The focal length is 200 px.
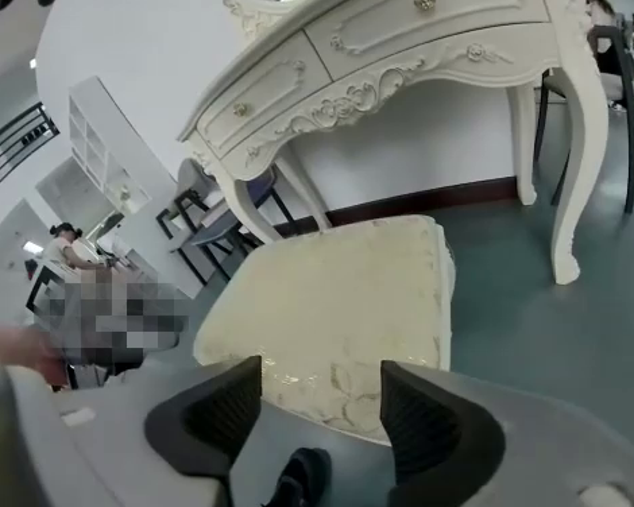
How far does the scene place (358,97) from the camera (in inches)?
12.76

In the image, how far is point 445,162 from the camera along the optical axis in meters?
0.69

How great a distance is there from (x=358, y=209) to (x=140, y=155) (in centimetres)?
158.5

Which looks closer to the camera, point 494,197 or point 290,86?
point 290,86

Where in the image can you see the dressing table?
[414,34]

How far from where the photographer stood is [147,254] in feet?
3.91

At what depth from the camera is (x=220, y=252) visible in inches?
62.89

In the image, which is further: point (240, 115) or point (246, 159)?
point (246, 159)

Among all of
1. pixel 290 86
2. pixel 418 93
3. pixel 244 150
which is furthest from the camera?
pixel 418 93

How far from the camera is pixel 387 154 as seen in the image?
0.76 m

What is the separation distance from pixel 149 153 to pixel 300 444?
1.94m

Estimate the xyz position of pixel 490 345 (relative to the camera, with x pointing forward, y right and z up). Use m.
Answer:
(0.410, 0.458, -0.238)

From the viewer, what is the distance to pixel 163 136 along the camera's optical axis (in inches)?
42.75

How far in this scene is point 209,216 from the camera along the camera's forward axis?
0.83 metres

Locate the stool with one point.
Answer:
(340, 295)

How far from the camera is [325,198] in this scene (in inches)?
41.09

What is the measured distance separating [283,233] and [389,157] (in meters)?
0.81

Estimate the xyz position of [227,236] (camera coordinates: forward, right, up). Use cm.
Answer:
(71.5, -32.8, 6.4)

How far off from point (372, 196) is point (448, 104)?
0.49 metres
